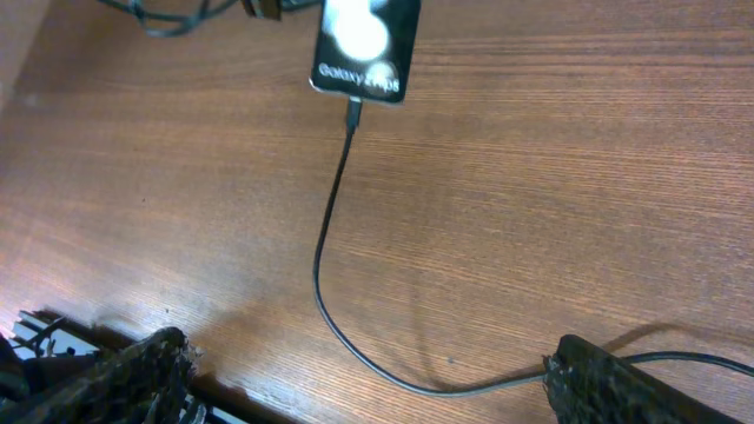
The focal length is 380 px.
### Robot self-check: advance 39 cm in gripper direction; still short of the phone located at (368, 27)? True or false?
false

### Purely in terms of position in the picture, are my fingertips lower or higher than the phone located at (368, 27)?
lower

